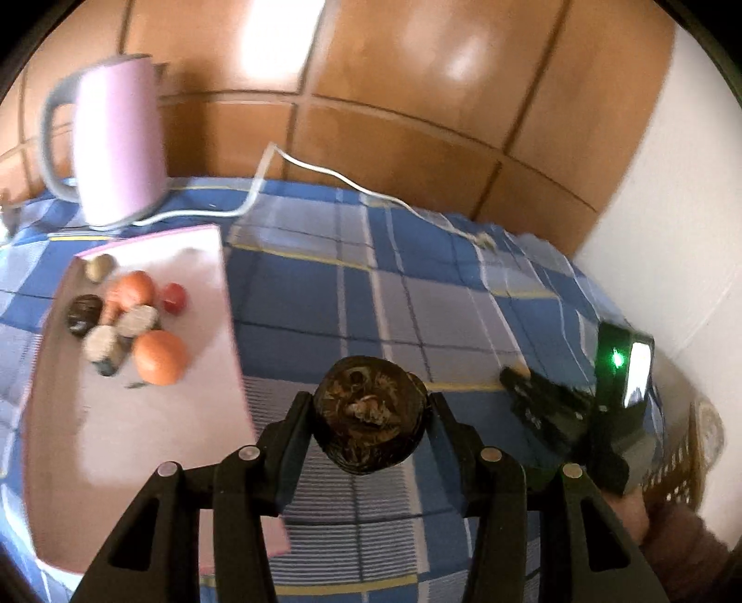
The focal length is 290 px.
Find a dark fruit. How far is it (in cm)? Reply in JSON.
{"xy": [369, 418], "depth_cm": 9.2}
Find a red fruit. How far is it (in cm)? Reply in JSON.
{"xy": [174, 297], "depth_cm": 19.5}
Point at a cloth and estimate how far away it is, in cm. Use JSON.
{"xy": [418, 288], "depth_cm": 33.3}
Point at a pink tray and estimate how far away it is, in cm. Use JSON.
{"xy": [139, 418], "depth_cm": 14.2}
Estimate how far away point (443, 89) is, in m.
0.345
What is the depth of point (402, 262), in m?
0.360
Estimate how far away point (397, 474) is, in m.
0.177
